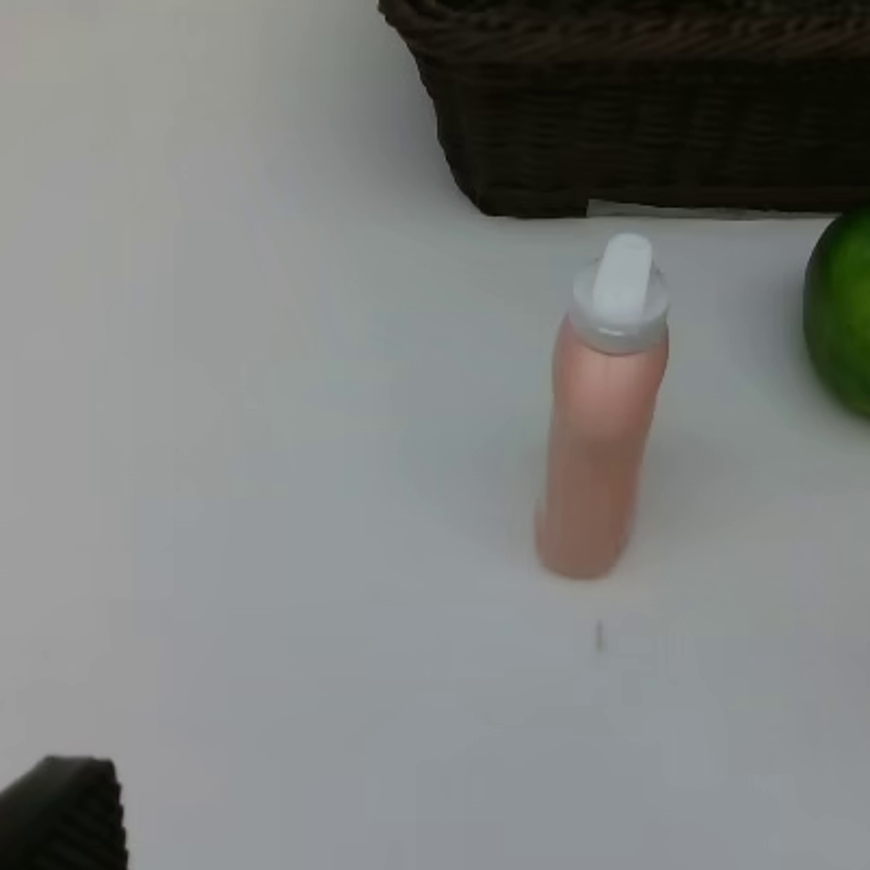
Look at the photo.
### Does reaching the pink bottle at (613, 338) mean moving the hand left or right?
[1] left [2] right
2

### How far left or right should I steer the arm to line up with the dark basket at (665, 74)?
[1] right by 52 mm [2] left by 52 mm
1

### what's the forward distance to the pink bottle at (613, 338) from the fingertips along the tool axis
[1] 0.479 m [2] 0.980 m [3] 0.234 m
3

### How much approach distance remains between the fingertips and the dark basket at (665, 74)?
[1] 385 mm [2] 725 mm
1

